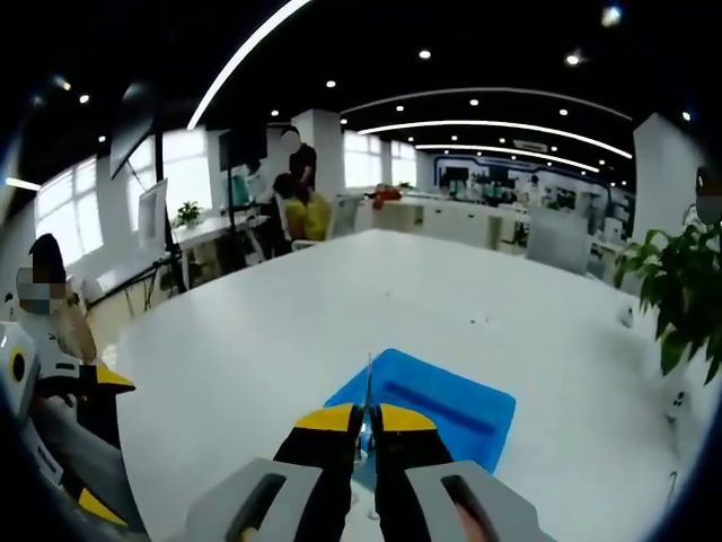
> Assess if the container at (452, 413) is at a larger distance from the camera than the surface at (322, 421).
yes
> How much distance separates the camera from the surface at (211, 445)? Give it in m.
roughly 0.188 m
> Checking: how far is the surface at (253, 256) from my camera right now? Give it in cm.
roughly 225.2 cm
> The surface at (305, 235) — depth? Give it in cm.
roughly 179.6 cm
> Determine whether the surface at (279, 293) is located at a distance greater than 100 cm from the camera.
no
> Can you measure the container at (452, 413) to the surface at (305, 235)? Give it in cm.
roughly 175.1 cm
